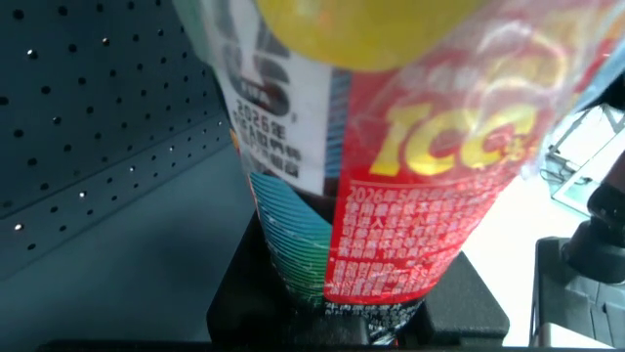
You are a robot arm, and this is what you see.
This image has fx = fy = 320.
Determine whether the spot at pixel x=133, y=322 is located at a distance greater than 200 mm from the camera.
yes

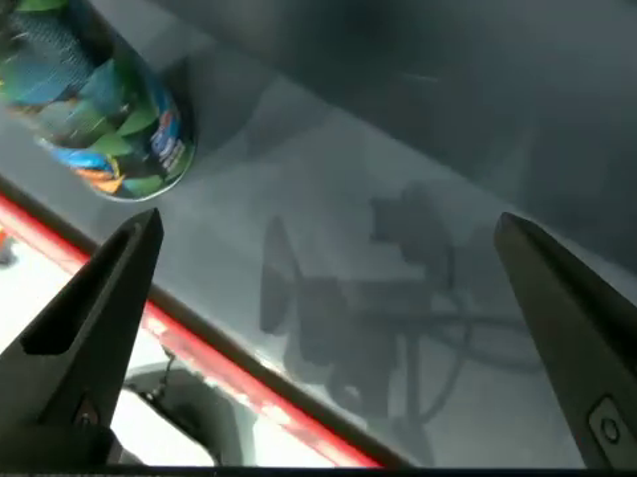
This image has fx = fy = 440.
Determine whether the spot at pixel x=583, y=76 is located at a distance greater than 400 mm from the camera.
no

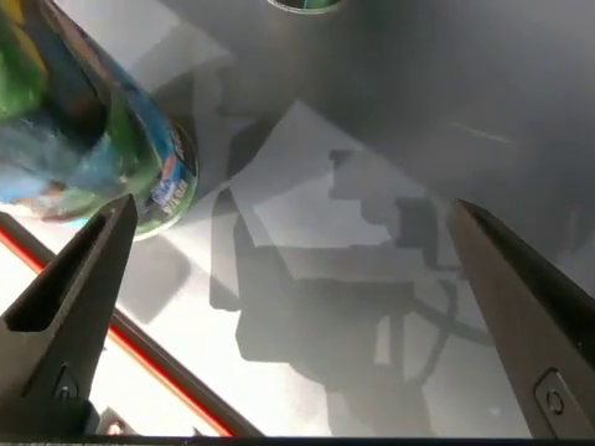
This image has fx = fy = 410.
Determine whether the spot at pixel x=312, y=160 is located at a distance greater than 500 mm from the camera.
no

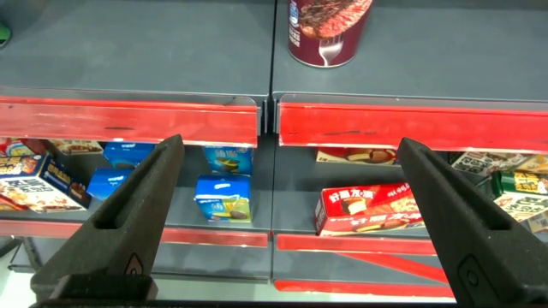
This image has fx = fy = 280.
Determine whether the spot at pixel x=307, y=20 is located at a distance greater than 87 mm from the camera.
yes

